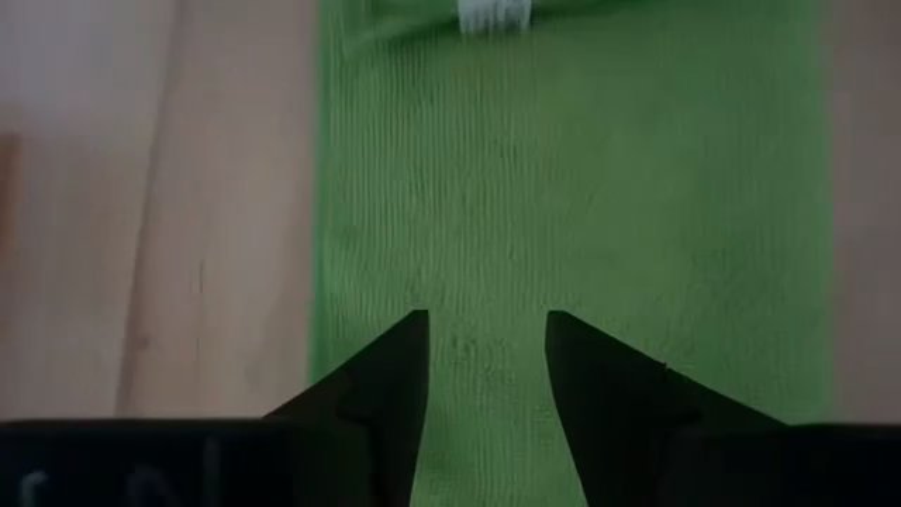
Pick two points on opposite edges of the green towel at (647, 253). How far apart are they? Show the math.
Real size ≈ 16.1 cm
Edges: (318, 253), (828, 253)
Apparent size = 828 - 318 = 510 px
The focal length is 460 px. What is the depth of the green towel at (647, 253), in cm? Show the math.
Depth = focal length * real size / apparent size = 460 * 16.1 / 510 = 14.5 cm
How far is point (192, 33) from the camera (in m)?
0.18
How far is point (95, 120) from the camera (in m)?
0.19
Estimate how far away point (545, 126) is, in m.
0.15
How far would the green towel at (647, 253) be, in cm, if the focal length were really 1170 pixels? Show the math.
Depth = focal length * real size / apparent size = 1170 * 16.1 / 510 = 36.9 cm
